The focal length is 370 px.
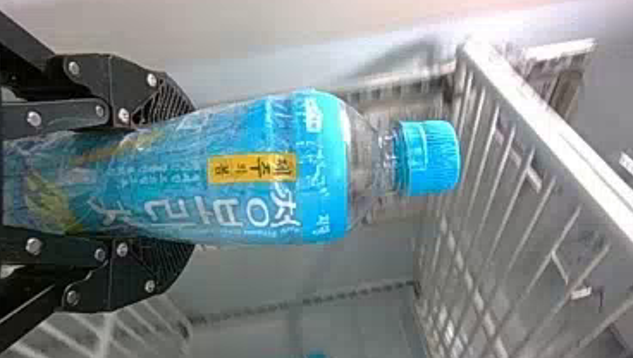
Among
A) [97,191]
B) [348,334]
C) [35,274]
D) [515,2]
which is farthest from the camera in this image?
[348,334]

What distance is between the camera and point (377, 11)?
21.6cm

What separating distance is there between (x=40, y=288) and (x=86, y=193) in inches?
1.57

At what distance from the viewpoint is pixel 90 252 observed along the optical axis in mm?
122

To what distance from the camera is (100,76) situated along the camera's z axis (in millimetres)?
126

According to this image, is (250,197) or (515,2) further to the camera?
(515,2)

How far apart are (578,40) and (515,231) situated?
14.5 centimetres

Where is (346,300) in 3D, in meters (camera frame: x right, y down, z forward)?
(0.037, 0.149, 0.458)

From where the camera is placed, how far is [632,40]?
25.1cm

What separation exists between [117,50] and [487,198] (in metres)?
0.232

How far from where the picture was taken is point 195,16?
8.09 inches

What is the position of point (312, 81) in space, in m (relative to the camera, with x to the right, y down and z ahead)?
(-0.003, -0.063, 0.243)

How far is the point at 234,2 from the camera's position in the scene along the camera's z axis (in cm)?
20.4

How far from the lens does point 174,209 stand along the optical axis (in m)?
0.134

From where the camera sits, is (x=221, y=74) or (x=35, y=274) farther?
(x=221, y=74)

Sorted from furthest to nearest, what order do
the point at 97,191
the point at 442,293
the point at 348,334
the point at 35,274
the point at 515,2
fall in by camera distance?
the point at 348,334 > the point at 442,293 > the point at 515,2 > the point at 97,191 > the point at 35,274

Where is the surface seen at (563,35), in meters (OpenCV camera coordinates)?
(0.161, -0.094, 0.242)

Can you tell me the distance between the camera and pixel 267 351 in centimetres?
44.1

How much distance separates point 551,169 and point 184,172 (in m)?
0.140

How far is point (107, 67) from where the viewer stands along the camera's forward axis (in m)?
0.129

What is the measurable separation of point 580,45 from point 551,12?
0.037 m

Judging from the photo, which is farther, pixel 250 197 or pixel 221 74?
pixel 221 74

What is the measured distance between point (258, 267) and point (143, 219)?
262 mm
